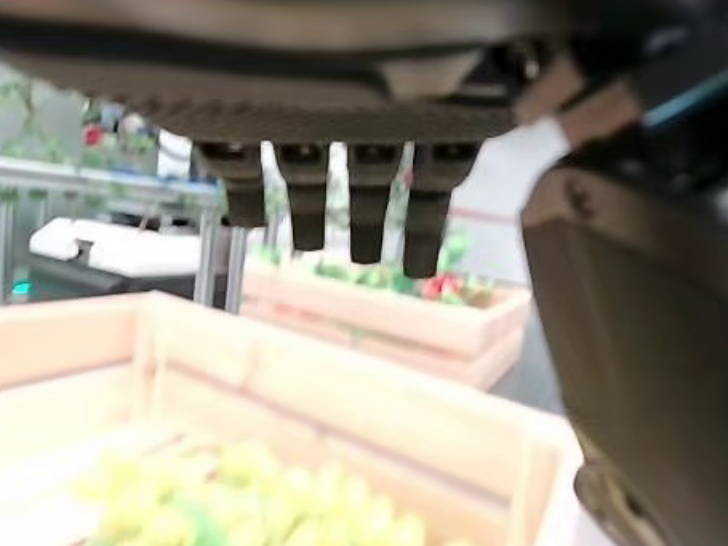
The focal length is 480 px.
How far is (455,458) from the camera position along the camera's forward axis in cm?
32.8

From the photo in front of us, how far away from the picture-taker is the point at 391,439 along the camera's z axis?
1.170 feet

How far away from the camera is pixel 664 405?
6.7cm

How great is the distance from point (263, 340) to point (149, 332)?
0.138m

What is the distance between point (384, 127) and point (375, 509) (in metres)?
0.292

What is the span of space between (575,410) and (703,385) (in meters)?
0.025

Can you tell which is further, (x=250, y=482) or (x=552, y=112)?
(x=250, y=482)

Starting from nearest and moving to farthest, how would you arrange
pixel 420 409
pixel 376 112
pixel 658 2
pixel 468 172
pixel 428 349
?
pixel 658 2
pixel 376 112
pixel 468 172
pixel 420 409
pixel 428 349

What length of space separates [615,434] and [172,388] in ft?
1.517

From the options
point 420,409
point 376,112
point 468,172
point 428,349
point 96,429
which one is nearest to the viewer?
point 376,112

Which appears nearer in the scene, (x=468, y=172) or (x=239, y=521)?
(x=468, y=172)

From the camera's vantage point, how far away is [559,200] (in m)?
0.068

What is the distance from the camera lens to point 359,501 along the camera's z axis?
318 mm

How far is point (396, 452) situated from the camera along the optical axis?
0.353 meters

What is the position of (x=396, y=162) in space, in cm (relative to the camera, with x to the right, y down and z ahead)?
(0.7, -2.5, 11.2)

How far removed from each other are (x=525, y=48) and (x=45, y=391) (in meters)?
0.476

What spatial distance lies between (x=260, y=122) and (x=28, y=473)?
432 millimetres

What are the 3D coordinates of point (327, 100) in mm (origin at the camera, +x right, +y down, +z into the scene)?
(-5, -23, 64)

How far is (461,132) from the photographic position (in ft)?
0.253

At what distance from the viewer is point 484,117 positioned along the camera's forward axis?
0.073 metres

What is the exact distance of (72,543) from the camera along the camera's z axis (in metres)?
0.305

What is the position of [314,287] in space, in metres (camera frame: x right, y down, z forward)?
(-0.074, 0.020, 0.737)

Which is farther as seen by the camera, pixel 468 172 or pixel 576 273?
pixel 468 172
